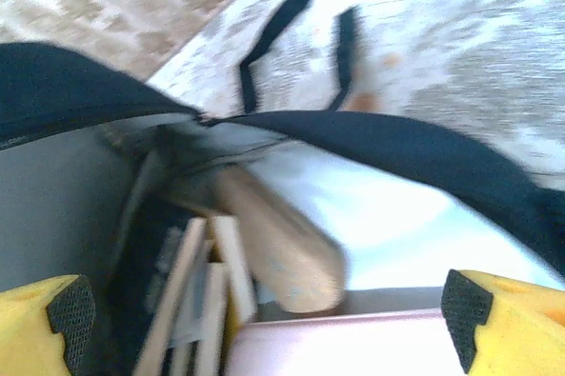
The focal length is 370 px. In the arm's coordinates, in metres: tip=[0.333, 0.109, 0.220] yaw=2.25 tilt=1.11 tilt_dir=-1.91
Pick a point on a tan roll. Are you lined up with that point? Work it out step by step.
Tan roll: pixel (279, 249)
Spot straight below the gripper: (513, 303)
Offset right in the image ≈ -0.136 m
Offset up in the image ≈ 0.043 m
Image right, in the arm's axes = (cos(yaw), sin(yaw)) = (cos(2.25), sin(2.25)) = (-0.628, 0.778)
Image up, in the arm's axes = (-sin(yaw), cos(yaw)) = (-0.778, -0.628)
Move = offset right * image right + offset up * image up = -0.136 * (-0.628, 0.778) + 0.043 * (-0.778, -0.628) = (0.052, -0.133) m
Target = tip + move = (0.333, 0.109) + (0.052, -0.133) = (0.385, -0.024) m
Length of the move = sqrt(0.052^2 + (-0.133)^2) = 0.143 m
Lined up (within 0.02 m)? 0.143 >= 0.02, so no
